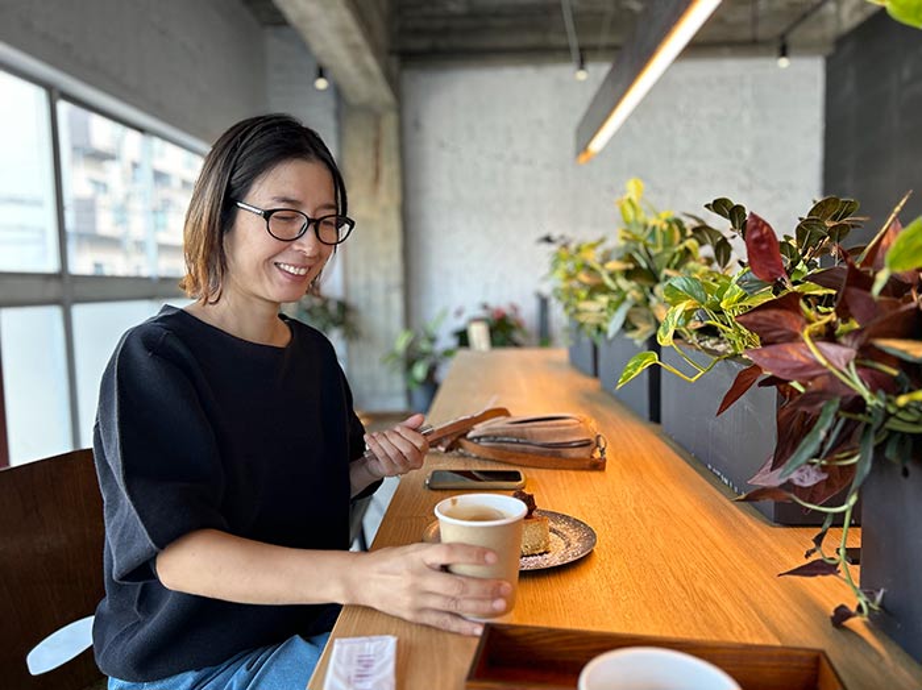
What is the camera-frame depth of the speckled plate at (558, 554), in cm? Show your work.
Edge pixels: (422, 541), (587, 523)
True size across the line of sight: about 23.4 cm
Apparent size = sqrt((587 - 422)^2 + (541 - 523)^2) = 166 px
Focal length: about 690 px
Distance = focal length * true size / apparent size = 690 * 23.4 / 166 = 97.3 cm
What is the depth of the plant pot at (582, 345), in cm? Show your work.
Edge pixels: (570, 321), (596, 376)
True size across the line of sight: about 24.0 cm
Apparent size = sqrt((596 - 570)^2 + (376 - 321)^2) = 61 px
Distance = focal length * true size / apparent size = 690 * 24.0 / 61 = 271.5 cm
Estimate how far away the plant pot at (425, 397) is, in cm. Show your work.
Edge pixels: (423, 382), (423, 414)
True size across the line of sight: about 30.1 cm
Apparent size = 414 - 382 = 32 px
Distance = focal length * true size / apparent size = 690 * 30.1 / 32 = 649.0 cm
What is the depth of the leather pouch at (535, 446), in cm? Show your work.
Edge pixels: (445, 445), (606, 444)
True size across the line of sight: about 33.4 cm
Apparent size = sqrt((606 - 445)^2 + (445 - 444)^2) = 161 px
Distance = focal length * true size / apparent size = 690 * 33.4 / 161 = 143.1 cm
